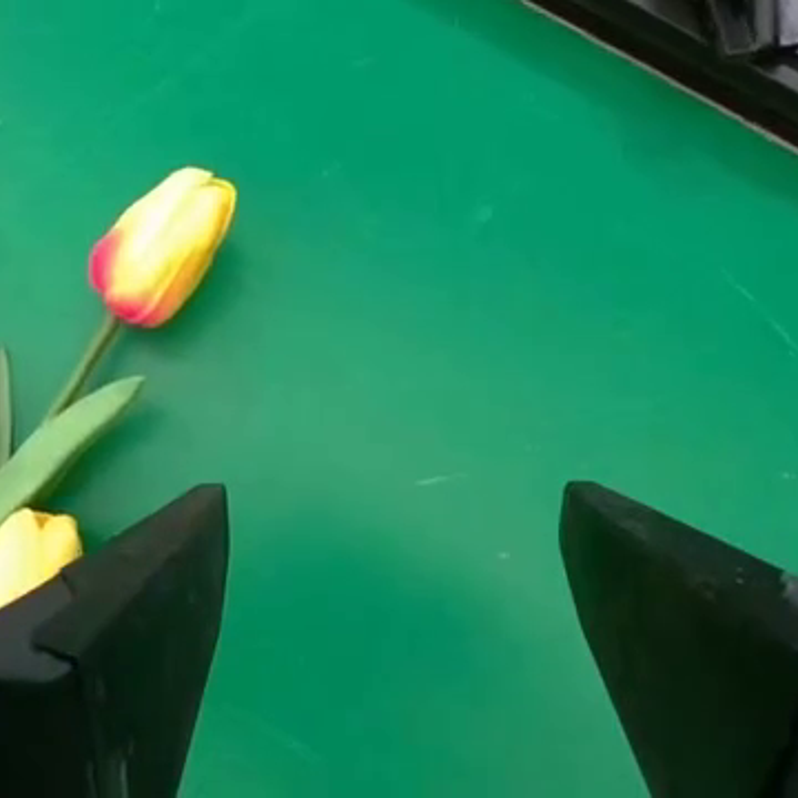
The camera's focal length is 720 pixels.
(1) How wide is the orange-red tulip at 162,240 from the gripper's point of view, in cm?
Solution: roughly 2.9 cm
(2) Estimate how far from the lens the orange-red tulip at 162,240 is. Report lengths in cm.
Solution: About 20.3 cm from the camera.
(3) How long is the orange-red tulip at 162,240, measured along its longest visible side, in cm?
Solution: Somewhere around 5.0 cm.
